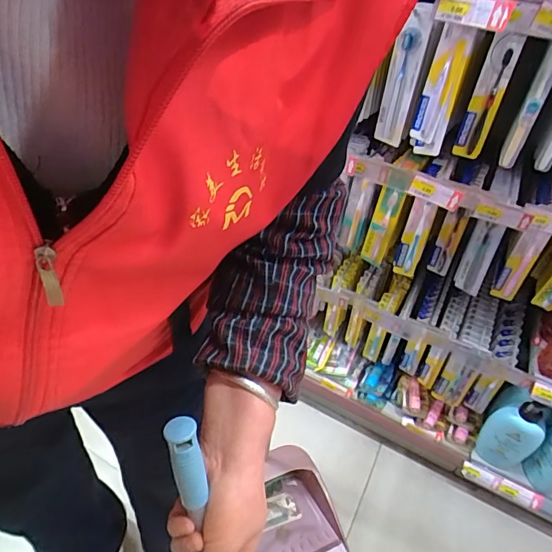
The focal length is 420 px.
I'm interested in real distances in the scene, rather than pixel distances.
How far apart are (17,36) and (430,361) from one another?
3.705 feet

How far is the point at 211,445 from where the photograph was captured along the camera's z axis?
1.155ft

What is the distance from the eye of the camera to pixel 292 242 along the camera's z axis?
1.228 ft

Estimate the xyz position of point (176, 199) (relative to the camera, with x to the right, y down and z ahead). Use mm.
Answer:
(-45, -34, 192)

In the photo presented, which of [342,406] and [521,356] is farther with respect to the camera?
[342,406]

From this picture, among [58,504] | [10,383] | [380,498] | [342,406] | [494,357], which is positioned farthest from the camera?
[342,406]

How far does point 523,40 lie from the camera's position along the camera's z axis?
2.274 ft

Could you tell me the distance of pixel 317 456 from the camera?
3.554ft

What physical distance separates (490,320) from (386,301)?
0.831 feet

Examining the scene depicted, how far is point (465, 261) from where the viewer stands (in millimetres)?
941

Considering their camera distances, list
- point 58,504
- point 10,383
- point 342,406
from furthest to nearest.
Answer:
point 342,406
point 58,504
point 10,383

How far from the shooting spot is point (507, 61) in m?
0.718

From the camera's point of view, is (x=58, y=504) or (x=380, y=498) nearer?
(x=58, y=504)

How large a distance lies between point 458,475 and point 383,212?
73.2 cm

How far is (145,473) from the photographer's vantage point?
2.316 ft

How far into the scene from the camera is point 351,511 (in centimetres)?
105.2

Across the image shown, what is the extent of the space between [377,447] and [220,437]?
995 mm

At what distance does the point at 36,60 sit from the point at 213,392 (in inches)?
11.02

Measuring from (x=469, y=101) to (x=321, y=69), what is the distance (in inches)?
26.37

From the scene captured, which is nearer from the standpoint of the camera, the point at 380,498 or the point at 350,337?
the point at 380,498

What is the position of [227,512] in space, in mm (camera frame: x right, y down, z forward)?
(-38, 183, 330)

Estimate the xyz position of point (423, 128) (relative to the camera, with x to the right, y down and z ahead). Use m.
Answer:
(0.263, -0.263, 0.758)

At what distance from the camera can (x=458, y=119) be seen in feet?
2.662
